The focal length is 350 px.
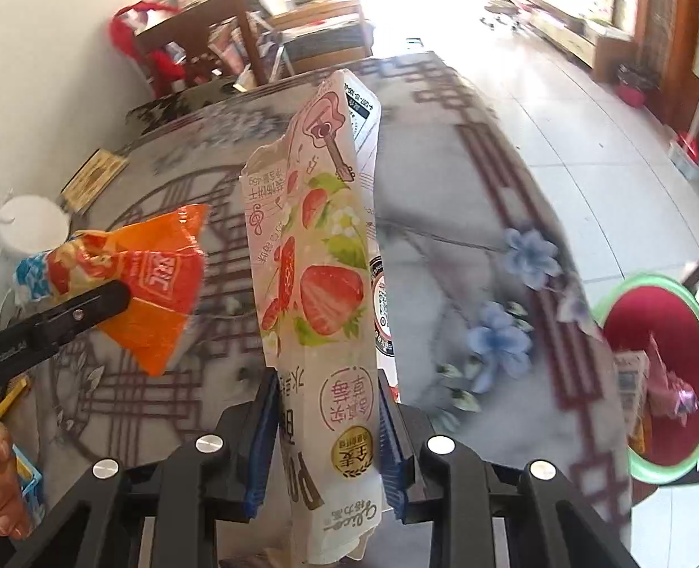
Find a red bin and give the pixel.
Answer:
(656, 377)

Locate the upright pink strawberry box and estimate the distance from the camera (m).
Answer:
(316, 309), 0.098 m

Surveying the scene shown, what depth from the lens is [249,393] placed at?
10.96 inches

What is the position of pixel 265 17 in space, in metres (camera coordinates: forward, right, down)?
(1.520, -0.442, -1.546)

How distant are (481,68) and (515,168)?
2.107m

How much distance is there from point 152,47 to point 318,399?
3.957 ft

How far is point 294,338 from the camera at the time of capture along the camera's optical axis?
100 millimetres

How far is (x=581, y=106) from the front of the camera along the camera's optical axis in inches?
59.13

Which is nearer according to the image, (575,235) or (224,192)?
(224,192)

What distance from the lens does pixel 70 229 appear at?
51.9cm

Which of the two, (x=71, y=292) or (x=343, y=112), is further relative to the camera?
(x=71, y=292)

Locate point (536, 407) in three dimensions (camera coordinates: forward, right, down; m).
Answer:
(0.223, 0.143, 0.091)

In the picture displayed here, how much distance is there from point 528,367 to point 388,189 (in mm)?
229

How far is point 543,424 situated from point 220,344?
29.0 centimetres

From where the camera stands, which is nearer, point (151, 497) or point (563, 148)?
point (151, 497)

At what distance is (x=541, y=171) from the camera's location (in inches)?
51.11

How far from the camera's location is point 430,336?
272 mm

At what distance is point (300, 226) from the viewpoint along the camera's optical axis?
0.352 ft

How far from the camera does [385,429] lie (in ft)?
0.291
